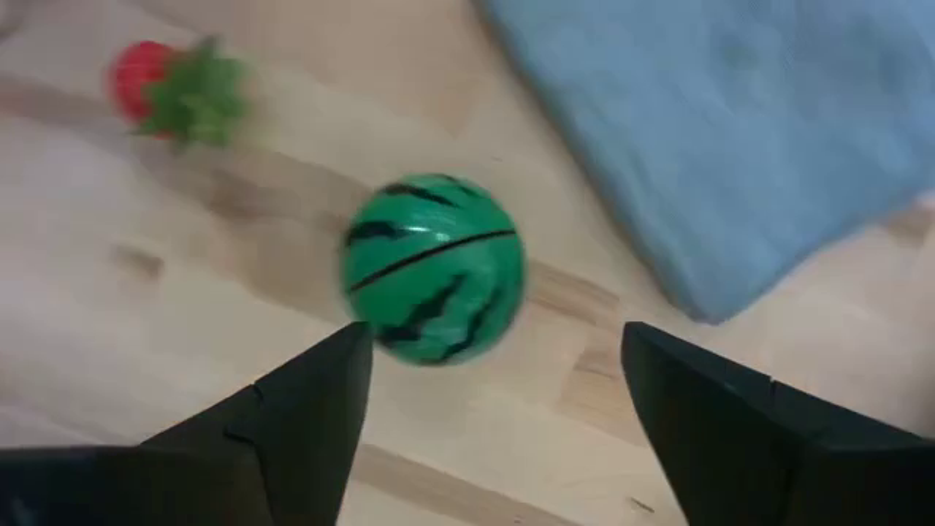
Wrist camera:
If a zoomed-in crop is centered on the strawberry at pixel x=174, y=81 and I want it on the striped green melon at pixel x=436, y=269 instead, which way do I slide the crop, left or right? Right
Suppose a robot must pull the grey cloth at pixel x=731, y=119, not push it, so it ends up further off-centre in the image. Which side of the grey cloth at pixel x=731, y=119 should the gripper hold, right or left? Right
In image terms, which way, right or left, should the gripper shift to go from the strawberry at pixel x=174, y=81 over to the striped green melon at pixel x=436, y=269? Right
